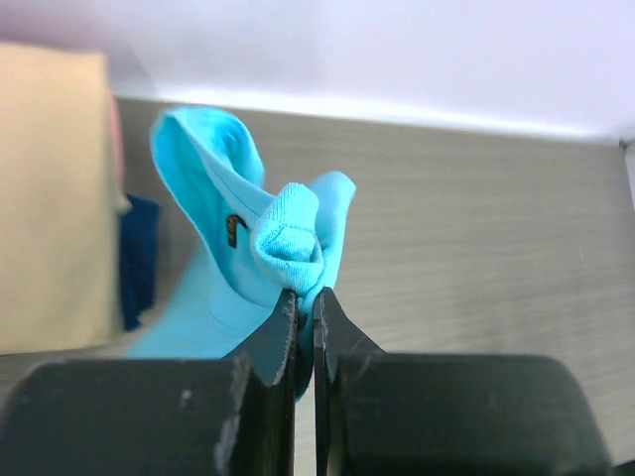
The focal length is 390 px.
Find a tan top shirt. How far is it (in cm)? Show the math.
Location: (50, 198)
Edge pixels: (63, 52), (63, 348)
Apparent size = 348 - 52 = 296 px
Physical size ≈ 22.0 cm
Depth = focal length * physical size / apparent size = 390 * 22.0 / 296 = 29.0 cm
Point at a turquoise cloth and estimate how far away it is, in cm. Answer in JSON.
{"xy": [260, 243], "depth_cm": 13.6}
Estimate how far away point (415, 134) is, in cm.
56.4
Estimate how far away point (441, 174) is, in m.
0.570
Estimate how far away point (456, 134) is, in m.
0.594
